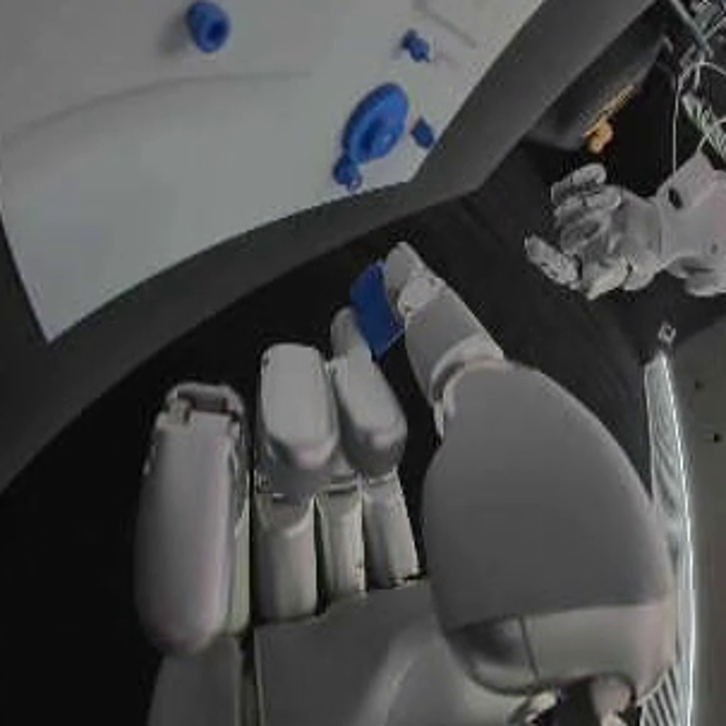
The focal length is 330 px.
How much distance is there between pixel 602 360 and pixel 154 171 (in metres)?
1.939

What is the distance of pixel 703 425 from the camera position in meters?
1.223

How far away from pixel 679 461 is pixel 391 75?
2.137 m

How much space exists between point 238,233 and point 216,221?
3.0 centimetres

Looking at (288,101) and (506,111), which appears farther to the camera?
(506,111)

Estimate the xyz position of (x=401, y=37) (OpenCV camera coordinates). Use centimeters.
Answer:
(1.8, -17.7, 17.6)

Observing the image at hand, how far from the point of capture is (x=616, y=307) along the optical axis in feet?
6.651

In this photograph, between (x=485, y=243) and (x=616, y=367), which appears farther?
(x=616, y=367)

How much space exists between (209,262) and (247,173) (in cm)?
7.5

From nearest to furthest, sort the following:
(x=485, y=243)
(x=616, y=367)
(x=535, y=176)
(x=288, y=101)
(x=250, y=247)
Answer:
1. (x=288, y=101)
2. (x=250, y=247)
3. (x=485, y=243)
4. (x=616, y=367)
5. (x=535, y=176)

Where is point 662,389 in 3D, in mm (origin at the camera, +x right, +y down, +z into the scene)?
(2187, 111, 1685)

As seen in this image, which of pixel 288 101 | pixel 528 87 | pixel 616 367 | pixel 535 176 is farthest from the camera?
pixel 535 176

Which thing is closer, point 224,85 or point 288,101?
point 224,85

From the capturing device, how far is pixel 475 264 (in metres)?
1.135

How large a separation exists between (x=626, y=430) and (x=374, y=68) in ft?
6.072

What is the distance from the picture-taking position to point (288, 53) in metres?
0.135

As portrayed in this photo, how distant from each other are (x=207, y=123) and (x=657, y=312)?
9.676 feet

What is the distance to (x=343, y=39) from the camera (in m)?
0.153

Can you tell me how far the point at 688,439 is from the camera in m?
1.276

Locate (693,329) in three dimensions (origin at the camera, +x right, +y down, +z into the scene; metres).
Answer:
(2.460, -0.273, 1.579)

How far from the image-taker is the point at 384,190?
0.384 metres

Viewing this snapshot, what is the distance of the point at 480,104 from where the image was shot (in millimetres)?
348

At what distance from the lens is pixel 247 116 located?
0.513 ft
